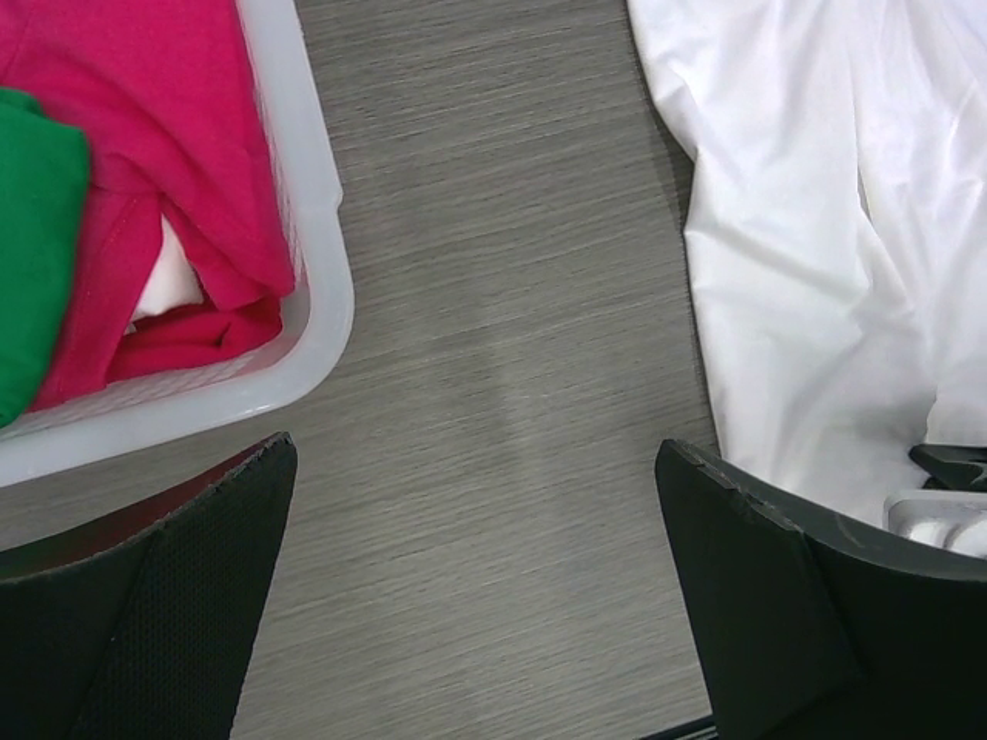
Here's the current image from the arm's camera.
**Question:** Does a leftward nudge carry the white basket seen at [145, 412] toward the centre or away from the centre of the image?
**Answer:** away from the centre

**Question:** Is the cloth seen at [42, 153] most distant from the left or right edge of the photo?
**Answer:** right

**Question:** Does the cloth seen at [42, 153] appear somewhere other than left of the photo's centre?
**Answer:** no

